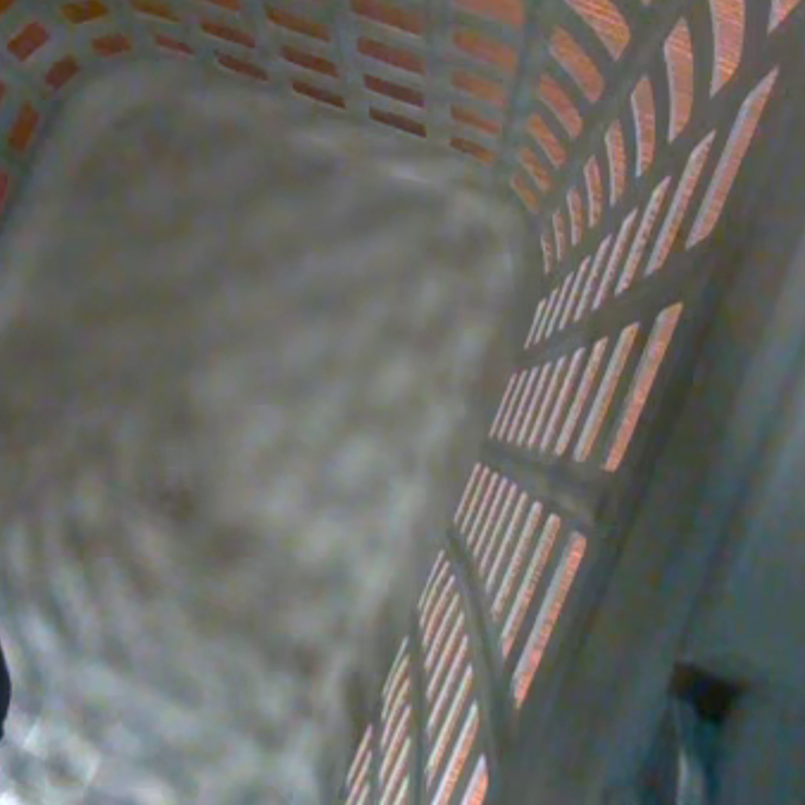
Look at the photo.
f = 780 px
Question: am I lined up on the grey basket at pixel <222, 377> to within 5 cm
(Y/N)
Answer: N

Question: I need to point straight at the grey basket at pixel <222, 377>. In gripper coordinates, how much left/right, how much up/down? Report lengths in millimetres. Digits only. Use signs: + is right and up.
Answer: [-63, -55]

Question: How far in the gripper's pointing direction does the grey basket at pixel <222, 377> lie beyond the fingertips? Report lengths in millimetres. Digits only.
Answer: 190

